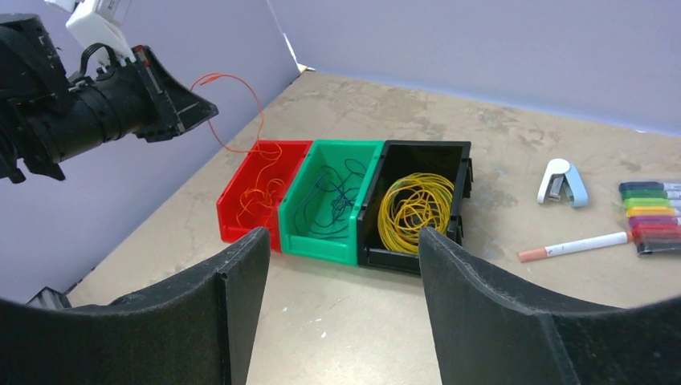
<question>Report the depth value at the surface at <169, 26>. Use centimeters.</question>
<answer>Approximately 66.6 centimeters.</answer>
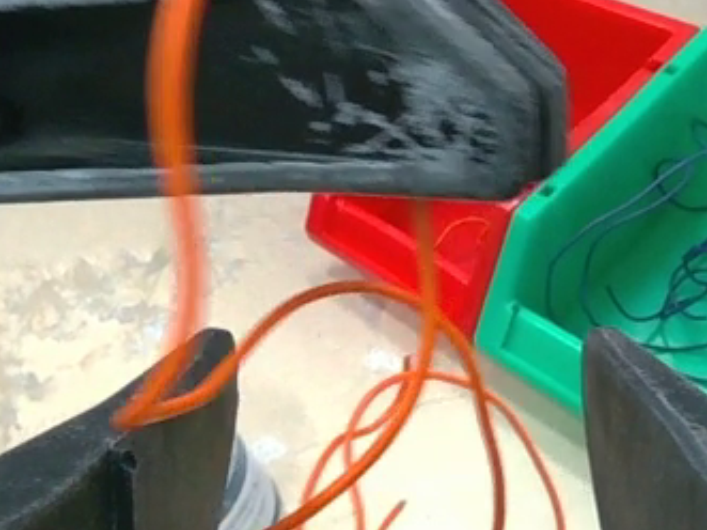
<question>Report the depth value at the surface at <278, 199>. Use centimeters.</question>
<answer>Approximately 55.2 centimeters.</answer>
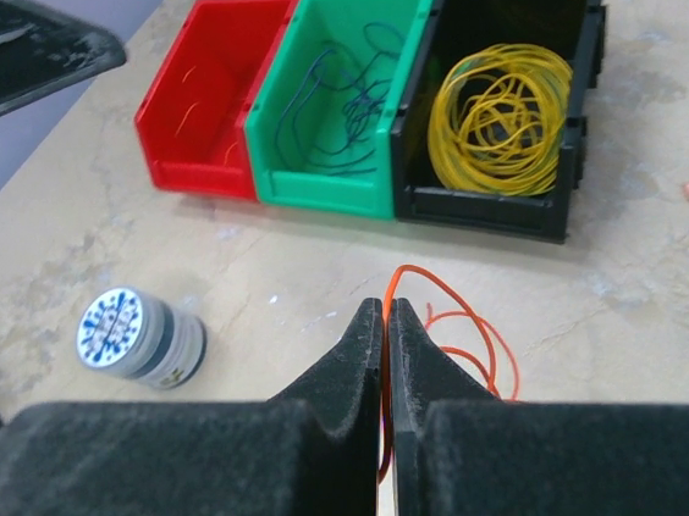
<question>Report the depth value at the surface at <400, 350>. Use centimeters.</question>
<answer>Approximately 10.1 centimeters.</answer>
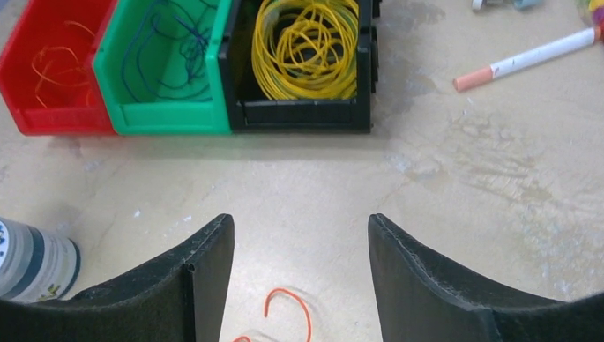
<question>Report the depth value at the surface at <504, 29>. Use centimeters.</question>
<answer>Approximately 34.7 centimeters.</answer>
